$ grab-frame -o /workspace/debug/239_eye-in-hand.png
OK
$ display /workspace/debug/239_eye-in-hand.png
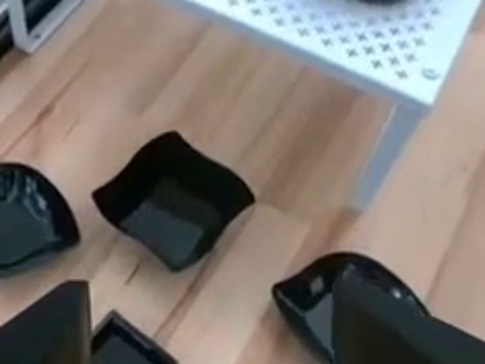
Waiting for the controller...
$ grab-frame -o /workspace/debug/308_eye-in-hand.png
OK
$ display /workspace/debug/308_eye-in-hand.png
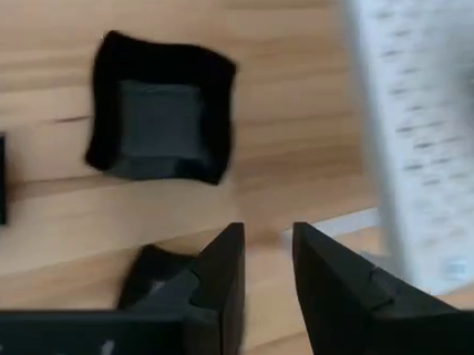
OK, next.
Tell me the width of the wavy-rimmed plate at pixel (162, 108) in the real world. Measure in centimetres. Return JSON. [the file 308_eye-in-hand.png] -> {"estimate_cm": 9.6}
